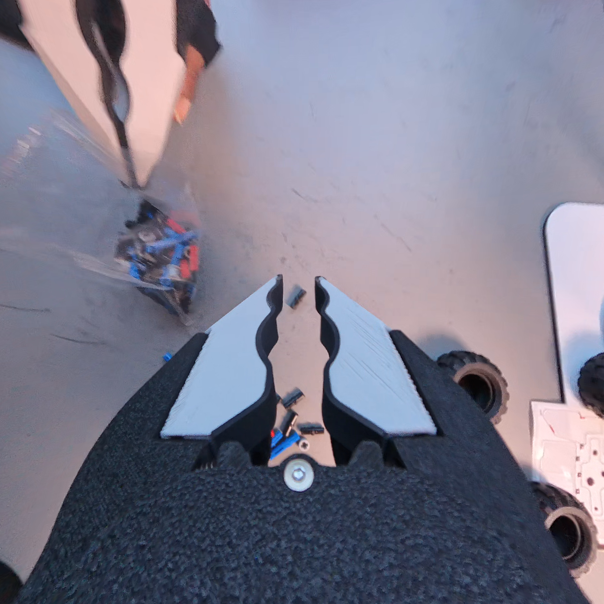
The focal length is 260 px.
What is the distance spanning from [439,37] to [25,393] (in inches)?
17.01

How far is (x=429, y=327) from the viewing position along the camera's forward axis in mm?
207

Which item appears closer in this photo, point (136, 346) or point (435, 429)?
point (435, 429)

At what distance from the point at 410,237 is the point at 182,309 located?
0.182 m

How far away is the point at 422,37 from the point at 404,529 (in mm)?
356

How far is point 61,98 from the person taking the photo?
0.192m

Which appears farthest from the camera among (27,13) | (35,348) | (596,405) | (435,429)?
(596,405)

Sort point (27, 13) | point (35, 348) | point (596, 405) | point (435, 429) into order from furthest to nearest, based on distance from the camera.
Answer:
point (596, 405)
point (35, 348)
point (27, 13)
point (435, 429)

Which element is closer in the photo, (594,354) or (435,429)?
(435,429)

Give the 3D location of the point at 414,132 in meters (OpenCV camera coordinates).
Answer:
(0.097, -0.146, 0.229)

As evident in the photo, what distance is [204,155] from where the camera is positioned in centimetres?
20.1

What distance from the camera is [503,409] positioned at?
0.587ft

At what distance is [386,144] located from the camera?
224 millimetres

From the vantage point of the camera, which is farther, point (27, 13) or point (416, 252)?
point (416, 252)

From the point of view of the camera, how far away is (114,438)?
61 mm

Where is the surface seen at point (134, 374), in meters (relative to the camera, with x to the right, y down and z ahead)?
(-0.112, 0.049, 0.174)

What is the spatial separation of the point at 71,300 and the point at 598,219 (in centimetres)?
43.1

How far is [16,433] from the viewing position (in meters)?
0.160

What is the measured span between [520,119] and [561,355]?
8.47 inches

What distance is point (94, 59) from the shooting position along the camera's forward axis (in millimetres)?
118

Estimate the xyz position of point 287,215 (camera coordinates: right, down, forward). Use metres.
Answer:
(-0.011, -0.067, 0.204)

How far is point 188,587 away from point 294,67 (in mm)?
300

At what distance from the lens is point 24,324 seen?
0.555ft
